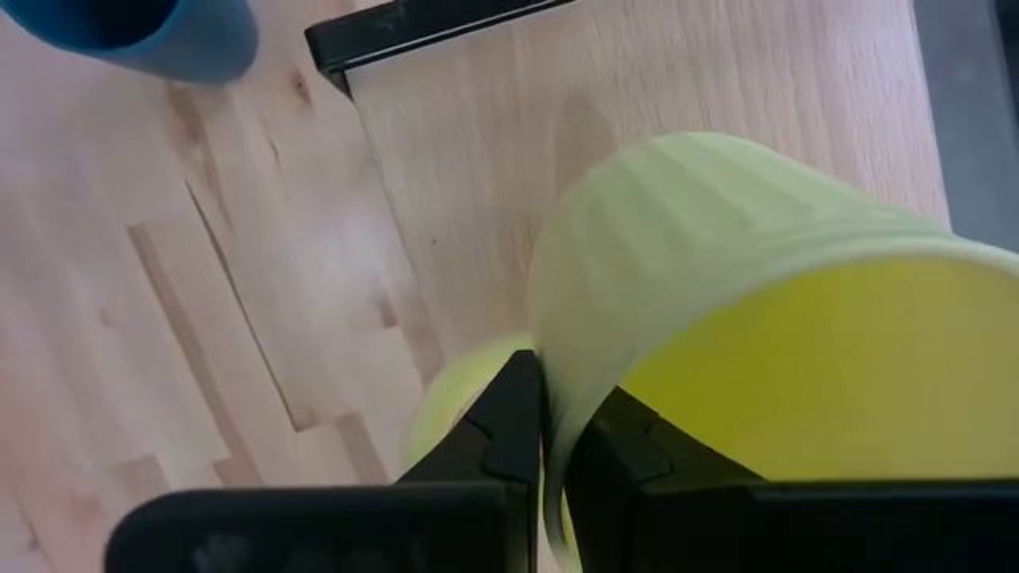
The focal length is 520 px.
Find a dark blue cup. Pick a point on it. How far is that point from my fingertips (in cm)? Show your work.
Where the fingertips would meet: pixel (556, 374), depth ≈ 10.9 cm
Dark blue cup: pixel (185, 40), depth ≈ 22.1 cm
Ahead = object depth − fingertip depth = 22.1 − 10.9 = 11.2 cm
Right of the fingertips ≈ -14.8 cm
Down from the fingertips ≈ -12.4 cm
Distance = √(ahead² + right² + down²) = √(11.2² + (-14.8)² + (-12.4)²) = 22.3 cm
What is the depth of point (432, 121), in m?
0.17
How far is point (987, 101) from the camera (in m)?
1.21
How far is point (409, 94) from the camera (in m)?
0.17
